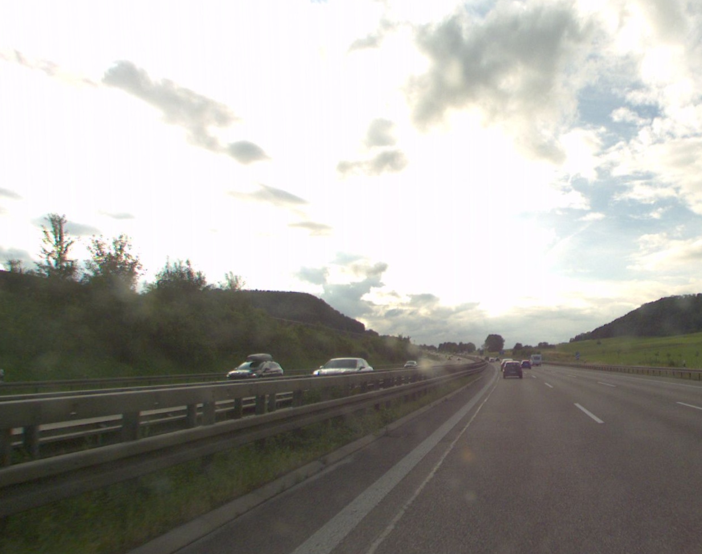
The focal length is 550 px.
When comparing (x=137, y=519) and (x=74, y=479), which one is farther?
(x=137, y=519)

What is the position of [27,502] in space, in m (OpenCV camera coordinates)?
(-2.07, 1.53, 4.35)

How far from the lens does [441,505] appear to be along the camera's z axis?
5.52 m

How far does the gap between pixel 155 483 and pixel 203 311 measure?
53.3 m

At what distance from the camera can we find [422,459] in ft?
27.2

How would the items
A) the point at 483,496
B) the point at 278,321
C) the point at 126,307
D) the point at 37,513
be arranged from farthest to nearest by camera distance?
the point at 278,321 → the point at 126,307 → the point at 483,496 → the point at 37,513

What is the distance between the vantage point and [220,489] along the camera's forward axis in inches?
248

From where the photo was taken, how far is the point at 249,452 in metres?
7.80

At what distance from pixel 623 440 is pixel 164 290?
173 ft

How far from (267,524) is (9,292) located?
43.1 meters

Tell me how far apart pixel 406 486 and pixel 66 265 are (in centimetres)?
4322

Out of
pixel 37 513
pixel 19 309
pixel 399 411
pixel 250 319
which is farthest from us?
pixel 250 319

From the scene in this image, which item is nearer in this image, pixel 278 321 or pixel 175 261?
pixel 175 261

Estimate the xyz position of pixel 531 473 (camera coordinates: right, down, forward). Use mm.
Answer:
(2308, 2504, 6644)

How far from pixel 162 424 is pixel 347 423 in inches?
138

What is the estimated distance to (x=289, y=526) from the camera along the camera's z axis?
5236mm

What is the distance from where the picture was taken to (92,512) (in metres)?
5.49

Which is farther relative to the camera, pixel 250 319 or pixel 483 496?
pixel 250 319

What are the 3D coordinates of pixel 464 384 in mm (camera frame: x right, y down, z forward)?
(6295, 5840, 30154)

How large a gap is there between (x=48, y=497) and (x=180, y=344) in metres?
45.0

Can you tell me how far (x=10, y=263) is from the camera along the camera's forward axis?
4383cm

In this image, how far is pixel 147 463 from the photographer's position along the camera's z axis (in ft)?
18.1

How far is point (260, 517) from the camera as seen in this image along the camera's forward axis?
561cm
